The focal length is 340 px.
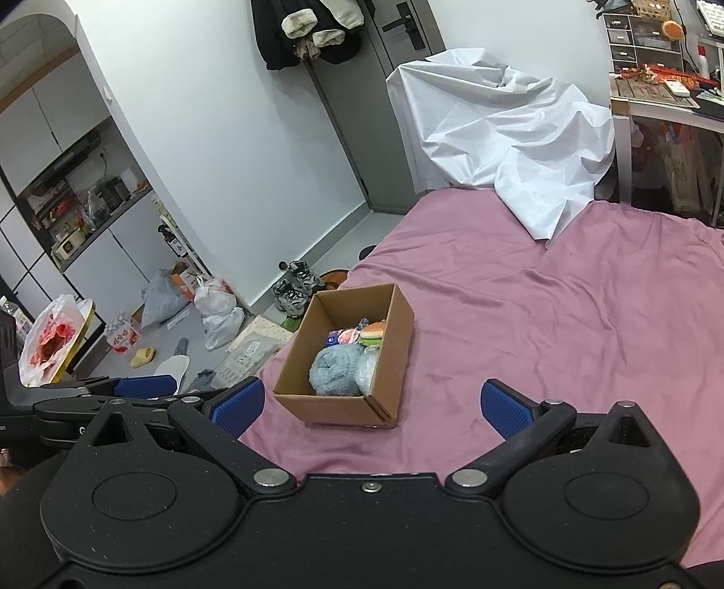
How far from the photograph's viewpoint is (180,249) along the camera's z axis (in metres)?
1.556

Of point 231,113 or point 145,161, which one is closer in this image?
point 145,161

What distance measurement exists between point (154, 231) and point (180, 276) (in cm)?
69.5

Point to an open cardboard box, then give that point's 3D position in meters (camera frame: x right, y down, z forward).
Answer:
(398, 312), at (0.040, 0.019, 0.497)

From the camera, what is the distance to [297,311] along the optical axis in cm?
143.3

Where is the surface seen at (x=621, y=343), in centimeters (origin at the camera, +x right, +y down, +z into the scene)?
(33.6, 5.9, 36.1)

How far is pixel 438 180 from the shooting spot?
1.014 m

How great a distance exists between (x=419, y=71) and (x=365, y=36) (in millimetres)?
602

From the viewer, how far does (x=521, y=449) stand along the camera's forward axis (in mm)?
65

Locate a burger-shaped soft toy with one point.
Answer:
[373,332]

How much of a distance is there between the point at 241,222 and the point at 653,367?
1.554 metres

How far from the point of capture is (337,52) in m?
1.138

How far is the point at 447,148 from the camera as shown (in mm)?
811

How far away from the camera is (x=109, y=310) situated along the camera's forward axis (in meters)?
1.980

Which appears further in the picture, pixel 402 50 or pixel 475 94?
pixel 402 50

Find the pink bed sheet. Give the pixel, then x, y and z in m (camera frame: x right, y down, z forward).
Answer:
(566, 316), at (0.290, 0.026, 0.444)

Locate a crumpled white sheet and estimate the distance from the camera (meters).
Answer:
[507,135], 0.799 meters

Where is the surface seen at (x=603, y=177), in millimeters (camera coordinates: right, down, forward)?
(581, -305, 661)

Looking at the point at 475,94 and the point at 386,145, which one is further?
the point at 386,145

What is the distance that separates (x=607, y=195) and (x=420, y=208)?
0.482m

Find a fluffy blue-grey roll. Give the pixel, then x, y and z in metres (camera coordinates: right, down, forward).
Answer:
(334, 371), at (-0.053, 0.102, 0.470)

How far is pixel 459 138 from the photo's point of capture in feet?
2.664
